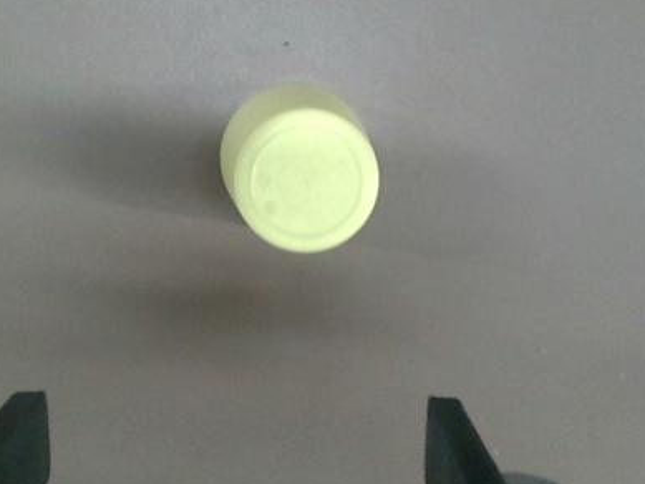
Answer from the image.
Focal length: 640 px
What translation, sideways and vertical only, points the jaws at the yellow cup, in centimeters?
1.8 cm to the right; 5.3 cm up.
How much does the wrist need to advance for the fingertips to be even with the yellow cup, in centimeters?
9.0 cm.
